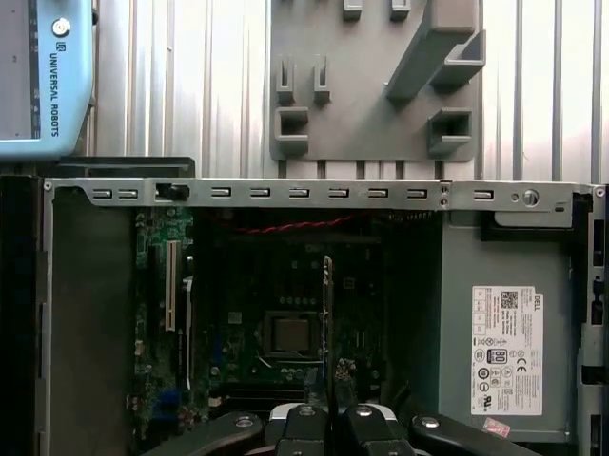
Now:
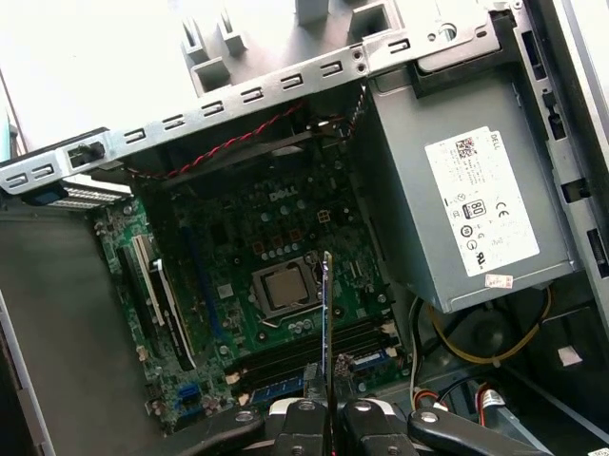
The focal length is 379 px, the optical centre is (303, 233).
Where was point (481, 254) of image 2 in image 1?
[489, 397]
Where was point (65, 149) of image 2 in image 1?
[154, 181]
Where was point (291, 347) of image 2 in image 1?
[277, 390]
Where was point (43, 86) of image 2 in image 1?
[132, 70]
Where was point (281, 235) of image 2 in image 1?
[304, 285]
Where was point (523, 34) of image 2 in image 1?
[595, 221]
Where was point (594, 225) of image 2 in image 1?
[599, 411]
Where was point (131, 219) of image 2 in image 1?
[171, 222]
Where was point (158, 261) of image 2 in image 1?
[188, 280]
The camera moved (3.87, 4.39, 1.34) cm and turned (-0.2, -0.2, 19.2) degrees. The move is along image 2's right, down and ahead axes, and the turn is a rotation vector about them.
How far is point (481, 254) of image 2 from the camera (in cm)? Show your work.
Same point in image 1: (489, 397)
Lens distortion: small
Corrected for the turn = (489, 397) rotated by (0.2, 0.2, -19.2) degrees = (534, 325)
Disparity in y = 325 - 254 = 71 px
Pixels from centre = 325 - 233 = 92 px
Depth = (focal length * move down - pixels from centre * move ahead) / disparity = (379 * 4.39 - 92 * 1.34) / 71 = (1663.81 - 123.28) / 71 = 1540.53 / 71 = 21.7 cm
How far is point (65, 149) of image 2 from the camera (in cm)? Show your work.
Same point in image 1: (154, 181)
Lens distortion: small
Corrected for the turn = (154, 181) rotated by (0.2, 0.2, -19.2) degrees = (146, 231)
Disparity in y = 231 - 149 = 82 px
Pixels from centre = 231 - 233 = -2 px
Depth = (focal length * move down - pixels from centre * move ahead) / disparity = (379 * 4.39 - (-2) * 1.34) / 82 = (1663.81 - (-2.68)) / 82 = 1666.49 / 82 = 20.3 cm
